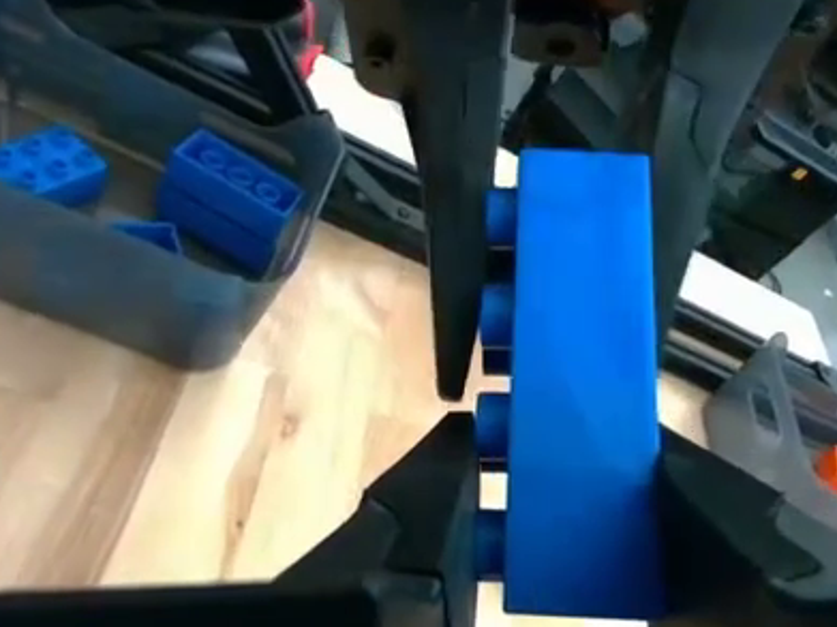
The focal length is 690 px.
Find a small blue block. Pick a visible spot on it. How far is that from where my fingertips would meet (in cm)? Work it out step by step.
Where the fingertips would meet: at (552, 439), depth: about 10.9 cm
Small blue block: at (217, 172), depth: about 35.8 cm
Forward = object depth - fingertip depth = 35.8 - 10.9 = 24.9 cm
Right of the fingertips: about -15.0 cm
Down from the fingertips: about -9.6 cm
Total distance = sqrt(forward^2 + right^2 + down^2) = sqrt(24.9^2 + (-15.0)^2 + (-9.6)^2) = 30.6 cm
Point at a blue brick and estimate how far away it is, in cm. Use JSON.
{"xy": [204, 223], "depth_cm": 36.9}
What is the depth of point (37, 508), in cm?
27.0
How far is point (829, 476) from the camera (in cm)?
52.4
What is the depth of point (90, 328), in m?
0.318
